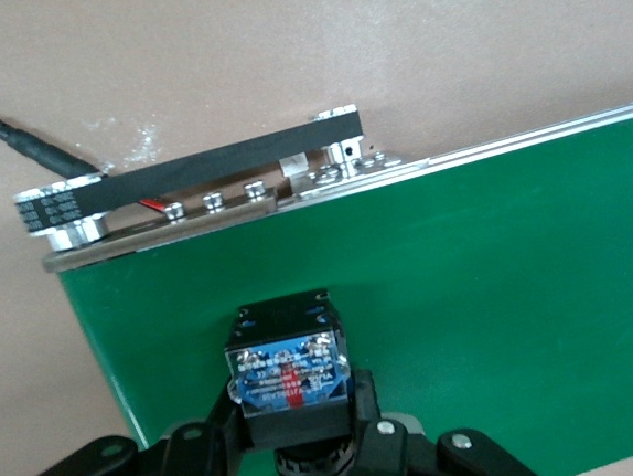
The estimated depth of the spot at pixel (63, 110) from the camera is 19 cm.
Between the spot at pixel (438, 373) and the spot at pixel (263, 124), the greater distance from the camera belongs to the spot at pixel (263, 124).
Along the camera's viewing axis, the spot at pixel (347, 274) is 15 cm out.
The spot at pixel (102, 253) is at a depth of 14 cm.
